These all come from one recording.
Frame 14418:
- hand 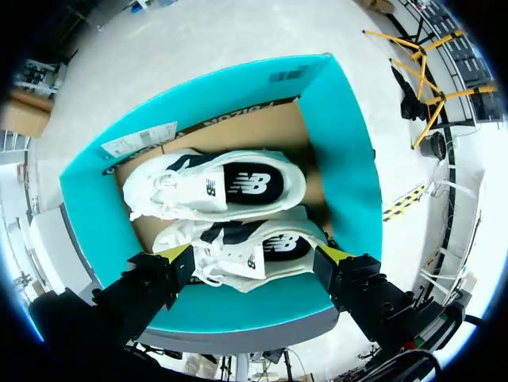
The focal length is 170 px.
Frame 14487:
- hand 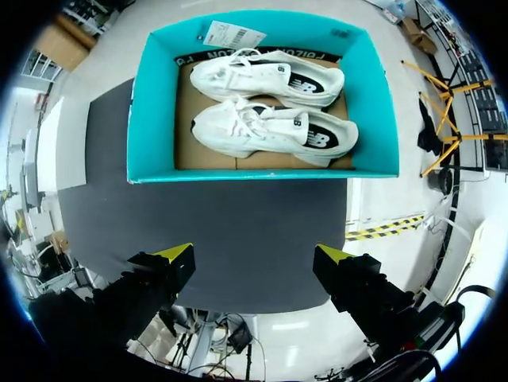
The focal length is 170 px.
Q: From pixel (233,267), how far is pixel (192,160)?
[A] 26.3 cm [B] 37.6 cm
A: [A]
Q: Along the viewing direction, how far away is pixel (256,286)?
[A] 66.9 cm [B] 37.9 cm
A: [B]
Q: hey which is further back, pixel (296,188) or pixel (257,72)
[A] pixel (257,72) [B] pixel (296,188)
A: [B]
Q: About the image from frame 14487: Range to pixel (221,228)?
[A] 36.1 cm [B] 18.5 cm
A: [A]
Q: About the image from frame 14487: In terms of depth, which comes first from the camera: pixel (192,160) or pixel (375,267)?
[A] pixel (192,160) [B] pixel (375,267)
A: [B]
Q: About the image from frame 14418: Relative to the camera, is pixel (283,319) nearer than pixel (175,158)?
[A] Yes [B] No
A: [A]
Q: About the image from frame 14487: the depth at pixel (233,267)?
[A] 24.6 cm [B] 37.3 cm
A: [B]
